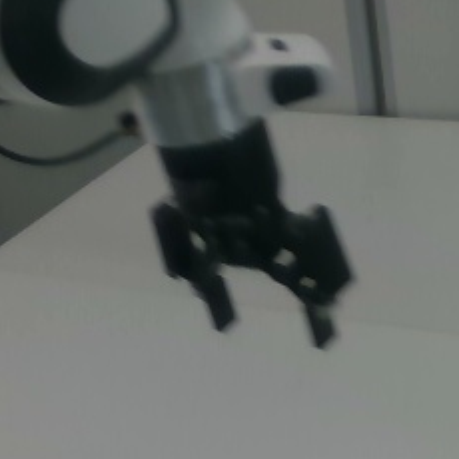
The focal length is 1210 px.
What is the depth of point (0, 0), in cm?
63.2
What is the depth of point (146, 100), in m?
0.744
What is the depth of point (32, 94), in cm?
66.2
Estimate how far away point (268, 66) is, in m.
0.746
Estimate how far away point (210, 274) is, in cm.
88.3
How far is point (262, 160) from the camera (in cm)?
78.3
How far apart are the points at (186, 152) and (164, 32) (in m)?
0.103
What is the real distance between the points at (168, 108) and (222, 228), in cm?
10.9
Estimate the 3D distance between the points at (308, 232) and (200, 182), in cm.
7.6
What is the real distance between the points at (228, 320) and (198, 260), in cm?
6.8
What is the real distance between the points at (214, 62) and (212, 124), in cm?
3.8
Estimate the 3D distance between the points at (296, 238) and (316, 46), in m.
0.122
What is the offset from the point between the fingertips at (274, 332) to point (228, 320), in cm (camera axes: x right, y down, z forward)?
-3.6, -1.0, 2.4
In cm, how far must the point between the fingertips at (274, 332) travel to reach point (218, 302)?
4.9
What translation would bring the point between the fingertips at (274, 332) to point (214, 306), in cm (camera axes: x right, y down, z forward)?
-4.5, -1.9, 0.9
